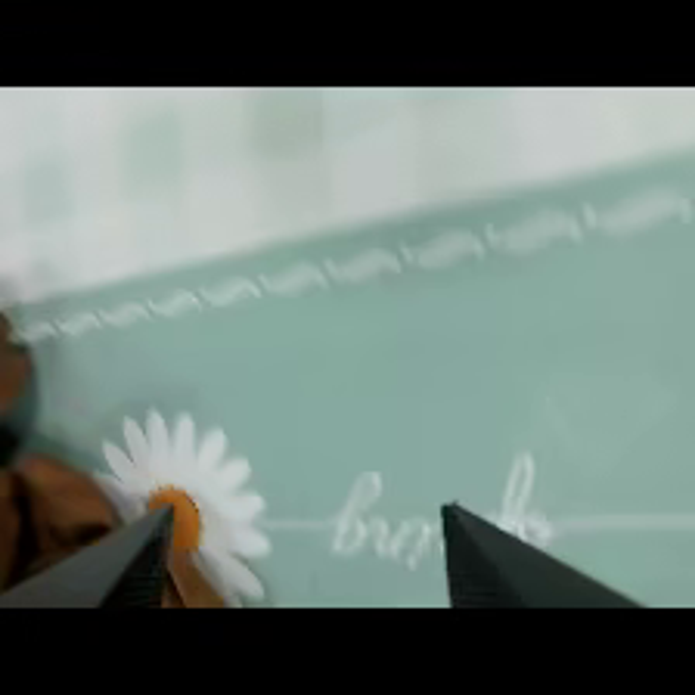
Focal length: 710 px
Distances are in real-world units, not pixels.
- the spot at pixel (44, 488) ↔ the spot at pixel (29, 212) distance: 16 centimeters
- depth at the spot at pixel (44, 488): 39 centimeters
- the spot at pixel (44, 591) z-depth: 14 centimeters
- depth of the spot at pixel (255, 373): 33 centimeters
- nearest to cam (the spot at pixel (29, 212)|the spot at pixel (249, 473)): The spot at pixel (249, 473)
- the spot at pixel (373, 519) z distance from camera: 31 centimeters
